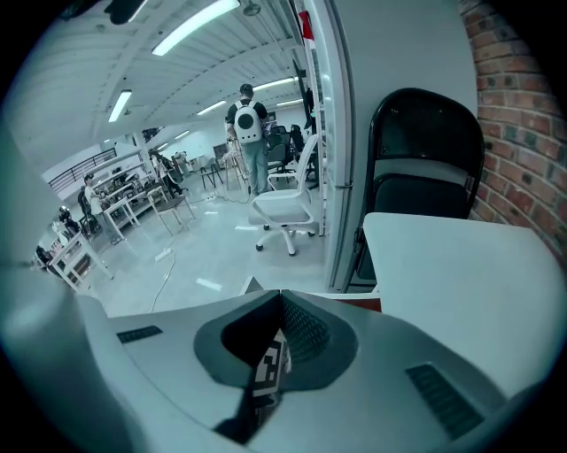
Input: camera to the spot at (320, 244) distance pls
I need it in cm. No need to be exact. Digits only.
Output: 113
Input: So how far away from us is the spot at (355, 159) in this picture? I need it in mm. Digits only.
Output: 340
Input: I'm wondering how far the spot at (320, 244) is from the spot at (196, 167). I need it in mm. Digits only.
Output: 4284
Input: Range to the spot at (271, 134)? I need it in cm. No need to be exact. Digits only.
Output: 226
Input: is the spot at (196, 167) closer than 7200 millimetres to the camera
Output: Yes
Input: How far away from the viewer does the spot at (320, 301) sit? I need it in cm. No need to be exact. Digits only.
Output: 8
